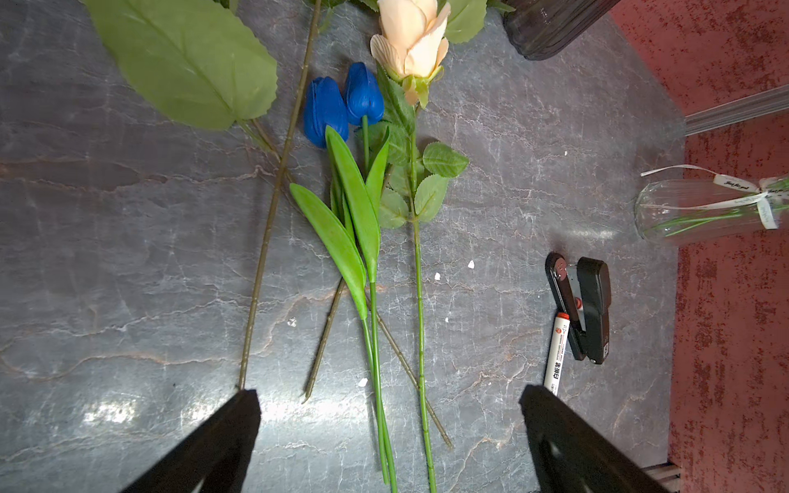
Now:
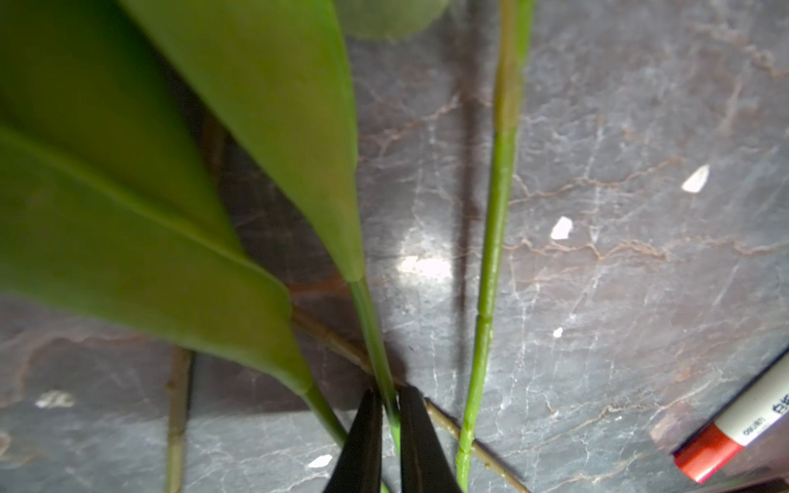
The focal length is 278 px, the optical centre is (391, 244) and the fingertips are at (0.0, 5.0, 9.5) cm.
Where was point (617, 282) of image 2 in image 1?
[460, 299]
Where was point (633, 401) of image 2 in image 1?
[492, 371]
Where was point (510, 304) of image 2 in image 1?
[427, 303]
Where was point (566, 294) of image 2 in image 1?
[445, 301]
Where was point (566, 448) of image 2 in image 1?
[470, 404]
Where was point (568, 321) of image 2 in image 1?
[449, 314]
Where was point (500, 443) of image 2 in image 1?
[437, 389]
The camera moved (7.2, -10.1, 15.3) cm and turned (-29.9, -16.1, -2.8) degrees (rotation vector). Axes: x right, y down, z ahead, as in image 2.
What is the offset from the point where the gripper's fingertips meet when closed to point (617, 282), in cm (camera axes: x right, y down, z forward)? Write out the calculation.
In image 1: (460, 299)
Lens distortion: small, but non-square pixels can throw off triangulation
Estimated depth ≈ 10.1 cm
Right of the camera = (x - centre x) × depth / focal length = (617 - 391) × 10.1 / 278 = 8.2 cm
Down from the camera = (y - centre y) × depth / focal length = (282 - 244) × 10.1 / 278 = 1.4 cm
From the fingertips = (right, down, depth) - fingertips = (8.2, 1.4, 10.1) - (0.0, 5.0, 9.5) = (8.2, -3.6, 0.6) cm
Between the fingers? no
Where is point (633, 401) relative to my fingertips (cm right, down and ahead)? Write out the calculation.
In image 1: (492, 371)
Lens distortion: small
Corrected for the turn = (492, 371) rotated by (29.9, 16.1, 2.8) degrees = (575, 231)
Disparity in y = 231 - 401 = -170 px
Pixels from centre = 231 - 244 = -13 px
Depth = (focal length × move down - pixels from centre × move ahead) / disparity = (278 × (-10.1) - (-13) × 15.3) / (-170) = (-2807.8 - (-198.9)) / (-170) = -2608.9 / (-170) = 15.3 cm
Right of the camera ≈ 13.4 cm
Down from the camera ≈ 8.1 cm
From the fingertips = (right, down, depth) - fingertips = (13.4, 8.1, 15.3) - (0.0, 5.0, 9.5) = (13.4, 3.1, 5.8) cm
Between the fingers? no
